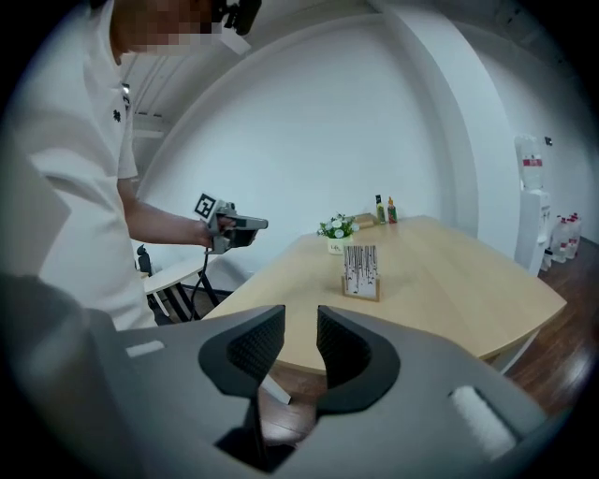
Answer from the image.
| depth of point 378,148 (meters) | 0.798 |
| point 256,176 depth (meters) | 1.148 |
| distance between point 256,176 and point 378,148 (meters) | 0.980 |
| viewer distance to point 403,313 (meters) | 0.237 |
| point 176,266 depth (from camera) (meters) | 1.262 |
| depth gap point 190,150 vs point 410,163 (meters) | 0.570 |
| range to point 388,276 (meters) | 0.371 |
